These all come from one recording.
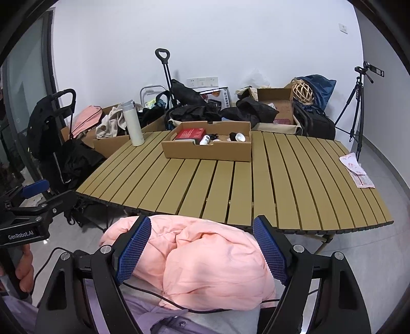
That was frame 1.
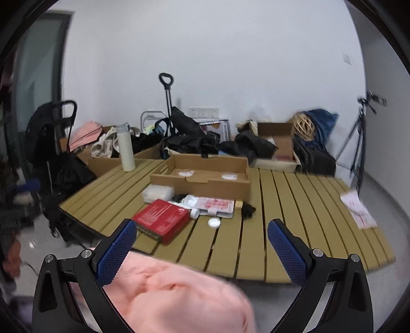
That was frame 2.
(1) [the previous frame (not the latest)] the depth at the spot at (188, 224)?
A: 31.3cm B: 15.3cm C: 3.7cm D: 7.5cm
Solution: A
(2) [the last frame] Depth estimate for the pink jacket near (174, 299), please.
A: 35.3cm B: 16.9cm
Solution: B
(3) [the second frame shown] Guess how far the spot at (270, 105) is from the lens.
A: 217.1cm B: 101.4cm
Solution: B
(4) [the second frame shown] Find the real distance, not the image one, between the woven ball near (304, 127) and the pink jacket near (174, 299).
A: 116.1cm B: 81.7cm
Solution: A
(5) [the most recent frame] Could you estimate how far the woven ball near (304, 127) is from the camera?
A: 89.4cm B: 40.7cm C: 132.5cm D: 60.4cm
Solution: A
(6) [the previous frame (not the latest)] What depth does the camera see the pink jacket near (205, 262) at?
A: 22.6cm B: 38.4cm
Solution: A
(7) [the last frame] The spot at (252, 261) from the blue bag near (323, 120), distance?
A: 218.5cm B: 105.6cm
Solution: B
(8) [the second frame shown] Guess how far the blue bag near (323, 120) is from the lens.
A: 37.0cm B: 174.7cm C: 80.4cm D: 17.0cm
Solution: C
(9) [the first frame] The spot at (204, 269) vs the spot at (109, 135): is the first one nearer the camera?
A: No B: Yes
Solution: B
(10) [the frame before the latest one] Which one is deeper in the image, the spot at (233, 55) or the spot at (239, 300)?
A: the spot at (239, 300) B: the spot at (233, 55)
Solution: B
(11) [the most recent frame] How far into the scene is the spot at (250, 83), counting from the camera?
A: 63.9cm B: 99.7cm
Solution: B
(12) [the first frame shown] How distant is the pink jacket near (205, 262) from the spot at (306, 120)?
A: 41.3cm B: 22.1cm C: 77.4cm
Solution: C
